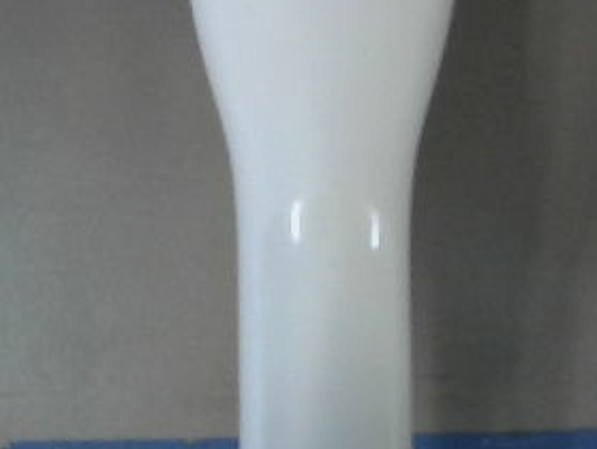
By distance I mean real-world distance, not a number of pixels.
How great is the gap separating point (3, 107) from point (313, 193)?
9.0cm

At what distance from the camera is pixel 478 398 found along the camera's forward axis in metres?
0.211

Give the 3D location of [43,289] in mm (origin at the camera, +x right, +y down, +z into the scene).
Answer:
(-52, 13, 199)

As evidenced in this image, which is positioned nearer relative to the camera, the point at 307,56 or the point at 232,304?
the point at 307,56

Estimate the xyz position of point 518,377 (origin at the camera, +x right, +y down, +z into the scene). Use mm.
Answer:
(46, 32, 210)

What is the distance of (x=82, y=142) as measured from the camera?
0.625ft

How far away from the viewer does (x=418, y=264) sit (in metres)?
0.201

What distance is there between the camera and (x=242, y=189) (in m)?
0.126

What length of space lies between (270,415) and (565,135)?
0.327 ft

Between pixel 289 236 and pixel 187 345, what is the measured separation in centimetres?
8.8

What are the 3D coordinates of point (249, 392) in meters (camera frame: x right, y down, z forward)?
(-0.006, 0.021, 0.126)

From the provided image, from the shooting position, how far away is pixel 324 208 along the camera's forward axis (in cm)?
12.2

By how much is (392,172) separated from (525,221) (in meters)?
0.083

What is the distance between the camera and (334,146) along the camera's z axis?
12.1 cm

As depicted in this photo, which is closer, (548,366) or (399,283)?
(399,283)

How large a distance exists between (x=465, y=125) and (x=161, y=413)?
0.284ft

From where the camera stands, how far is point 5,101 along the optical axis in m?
0.188

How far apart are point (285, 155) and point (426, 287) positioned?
88mm

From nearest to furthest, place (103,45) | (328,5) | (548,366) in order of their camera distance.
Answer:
(328,5)
(103,45)
(548,366)

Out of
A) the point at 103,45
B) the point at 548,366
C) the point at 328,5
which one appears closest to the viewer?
the point at 328,5

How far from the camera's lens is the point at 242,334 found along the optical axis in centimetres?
12.8

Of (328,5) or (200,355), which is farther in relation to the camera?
(200,355)

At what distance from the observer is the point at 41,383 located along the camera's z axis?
0.205m
